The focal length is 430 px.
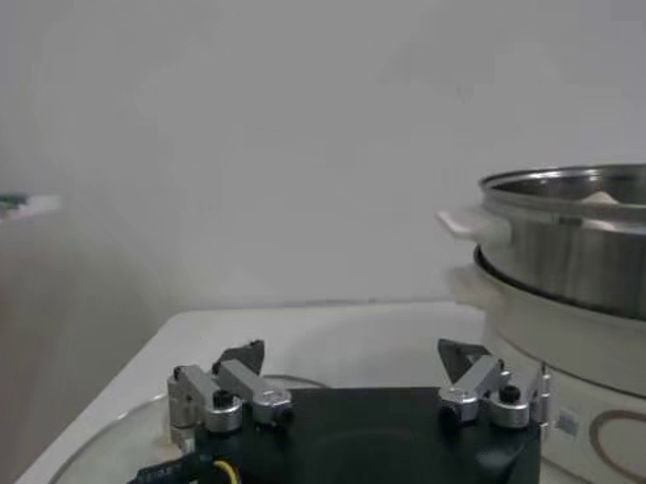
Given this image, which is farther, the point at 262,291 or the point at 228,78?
the point at 262,291

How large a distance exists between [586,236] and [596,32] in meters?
0.488

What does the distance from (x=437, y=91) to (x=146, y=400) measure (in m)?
0.554

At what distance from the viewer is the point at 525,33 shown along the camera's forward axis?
1.973ft

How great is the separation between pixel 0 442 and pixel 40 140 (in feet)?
1.875

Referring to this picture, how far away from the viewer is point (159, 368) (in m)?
0.539

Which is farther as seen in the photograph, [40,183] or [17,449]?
[17,449]

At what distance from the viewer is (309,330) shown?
61.7cm

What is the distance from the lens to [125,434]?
0.417m

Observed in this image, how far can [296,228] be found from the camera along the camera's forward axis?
68.6 cm

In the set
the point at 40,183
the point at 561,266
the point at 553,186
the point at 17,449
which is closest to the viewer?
the point at 561,266

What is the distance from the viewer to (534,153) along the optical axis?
0.645 metres

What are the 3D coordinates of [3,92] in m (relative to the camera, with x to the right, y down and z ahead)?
(-0.478, -0.223, 0.650)

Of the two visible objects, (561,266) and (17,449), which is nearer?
(561,266)

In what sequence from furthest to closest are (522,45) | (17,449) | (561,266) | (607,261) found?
(17,449)
(522,45)
(561,266)
(607,261)

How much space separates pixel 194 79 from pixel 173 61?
0.039m

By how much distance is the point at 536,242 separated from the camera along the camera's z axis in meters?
0.305

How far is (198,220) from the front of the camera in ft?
2.260

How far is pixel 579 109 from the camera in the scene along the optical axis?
24.72 inches

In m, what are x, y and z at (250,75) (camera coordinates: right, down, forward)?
(-0.105, -0.242, 0.632)

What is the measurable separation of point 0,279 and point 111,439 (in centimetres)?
47.5

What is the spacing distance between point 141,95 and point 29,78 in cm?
16.8

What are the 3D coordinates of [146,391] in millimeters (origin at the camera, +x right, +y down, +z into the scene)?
(-200, 170, 491)
